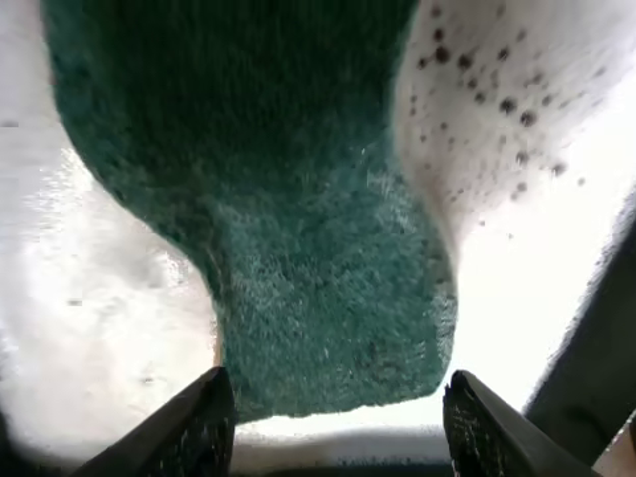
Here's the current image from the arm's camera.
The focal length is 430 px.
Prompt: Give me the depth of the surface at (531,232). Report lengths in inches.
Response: 4.5

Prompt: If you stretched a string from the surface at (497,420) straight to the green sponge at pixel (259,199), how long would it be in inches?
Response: 2.5

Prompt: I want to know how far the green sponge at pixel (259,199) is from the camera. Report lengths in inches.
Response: 3.8

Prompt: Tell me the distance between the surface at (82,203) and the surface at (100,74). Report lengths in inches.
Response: 1.3

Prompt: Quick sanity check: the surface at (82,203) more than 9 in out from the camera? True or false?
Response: false

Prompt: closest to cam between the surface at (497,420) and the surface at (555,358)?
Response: surface at (497,420)

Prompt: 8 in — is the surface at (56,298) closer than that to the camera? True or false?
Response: true

